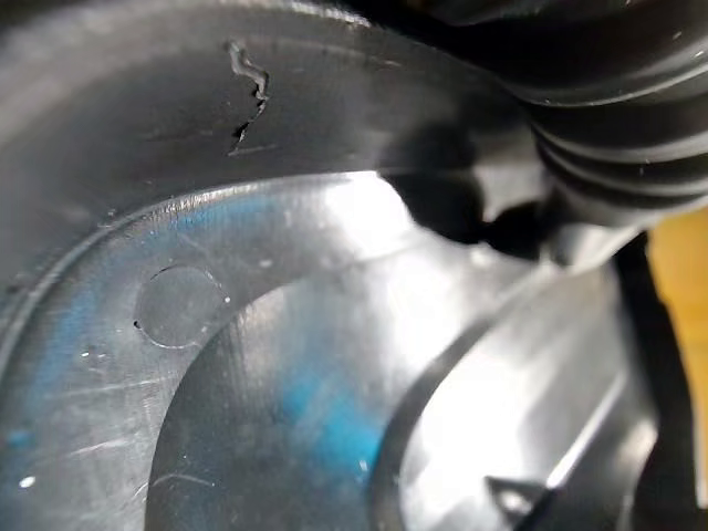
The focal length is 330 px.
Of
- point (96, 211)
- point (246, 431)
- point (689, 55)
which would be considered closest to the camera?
point (689, 55)

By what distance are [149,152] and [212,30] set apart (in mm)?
24

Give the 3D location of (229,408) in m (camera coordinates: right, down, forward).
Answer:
(-0.031, 0.031, 0.078)

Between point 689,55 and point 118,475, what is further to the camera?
point 118,475

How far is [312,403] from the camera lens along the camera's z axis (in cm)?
9.0

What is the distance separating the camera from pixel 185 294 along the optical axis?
0.235 ft

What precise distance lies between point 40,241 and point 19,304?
1.1 cm

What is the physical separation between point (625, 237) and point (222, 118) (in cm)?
9.0

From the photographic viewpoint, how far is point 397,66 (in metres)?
0.064

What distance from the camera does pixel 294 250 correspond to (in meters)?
0.085

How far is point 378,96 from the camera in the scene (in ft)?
0.228

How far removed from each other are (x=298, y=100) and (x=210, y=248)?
0.118ft

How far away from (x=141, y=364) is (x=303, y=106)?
61 mm

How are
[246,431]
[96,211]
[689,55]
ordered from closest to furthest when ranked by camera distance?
[689,55] → [96,211] → [246,431]

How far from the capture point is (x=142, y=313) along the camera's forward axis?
0.067 m

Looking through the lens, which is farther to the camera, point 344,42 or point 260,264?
point 260,264

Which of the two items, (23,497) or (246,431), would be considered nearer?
(23,497)

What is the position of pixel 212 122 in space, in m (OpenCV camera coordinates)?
(-0.028, -0.028, 0.062)

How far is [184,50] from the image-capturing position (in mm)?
51

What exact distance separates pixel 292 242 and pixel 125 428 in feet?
0.167

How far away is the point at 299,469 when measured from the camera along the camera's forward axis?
8.6 centimetres

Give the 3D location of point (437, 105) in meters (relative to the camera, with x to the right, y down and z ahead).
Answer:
(0.017, -0.038, 0.076)

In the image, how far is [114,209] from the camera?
0.061 meters
